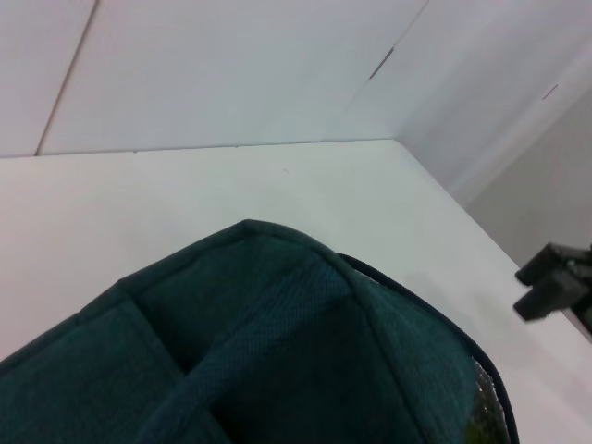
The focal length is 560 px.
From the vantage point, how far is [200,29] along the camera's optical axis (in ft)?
1.427

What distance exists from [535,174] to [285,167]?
3.897 ft

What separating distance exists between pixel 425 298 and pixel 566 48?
2.300 ft

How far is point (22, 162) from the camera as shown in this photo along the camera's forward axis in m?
0.426

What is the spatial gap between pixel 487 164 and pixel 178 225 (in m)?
1.156

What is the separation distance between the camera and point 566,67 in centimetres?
116.9

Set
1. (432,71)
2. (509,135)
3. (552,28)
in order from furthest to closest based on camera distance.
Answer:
(509,135), (552,28), (432,71)

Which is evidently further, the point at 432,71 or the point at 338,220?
the point at 432,71

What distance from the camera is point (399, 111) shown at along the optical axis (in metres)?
0.810

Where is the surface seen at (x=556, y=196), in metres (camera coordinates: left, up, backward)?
(-0.743, 0.079, -1.588)

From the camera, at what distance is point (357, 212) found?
667mm

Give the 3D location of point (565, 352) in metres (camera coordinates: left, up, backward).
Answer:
(-0.350, -0.163, -0.724)

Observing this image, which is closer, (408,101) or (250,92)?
(250,92)

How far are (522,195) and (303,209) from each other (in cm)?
121.5

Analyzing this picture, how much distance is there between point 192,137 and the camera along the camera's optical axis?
545mm

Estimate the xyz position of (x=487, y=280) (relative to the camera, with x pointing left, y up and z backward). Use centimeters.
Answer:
(-25.6, -7.3, -73.7)

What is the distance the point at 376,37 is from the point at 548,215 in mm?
1202

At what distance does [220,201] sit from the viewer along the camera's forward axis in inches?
20.95

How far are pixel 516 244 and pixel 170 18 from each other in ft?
4.849

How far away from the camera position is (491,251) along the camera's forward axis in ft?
2.657

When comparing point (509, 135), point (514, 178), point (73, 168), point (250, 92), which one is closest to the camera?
point (73, 168)

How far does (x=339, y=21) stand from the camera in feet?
1.772

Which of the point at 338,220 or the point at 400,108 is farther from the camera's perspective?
the point at 400,108
